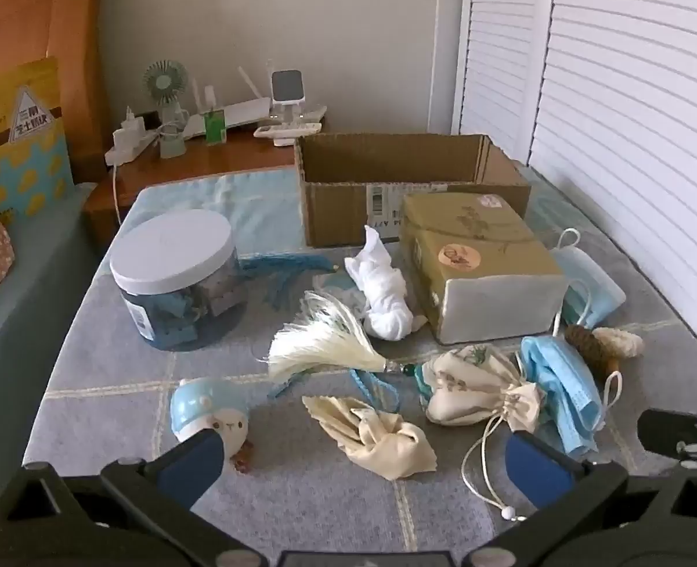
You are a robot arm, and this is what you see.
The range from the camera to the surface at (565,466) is 9.3 cm.
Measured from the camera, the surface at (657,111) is 34.9 cm away.
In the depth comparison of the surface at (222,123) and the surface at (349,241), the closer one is the surface at (349,241).
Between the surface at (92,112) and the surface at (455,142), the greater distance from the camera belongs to the surface at (92,112).
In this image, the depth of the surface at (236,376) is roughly 29.3 cm.
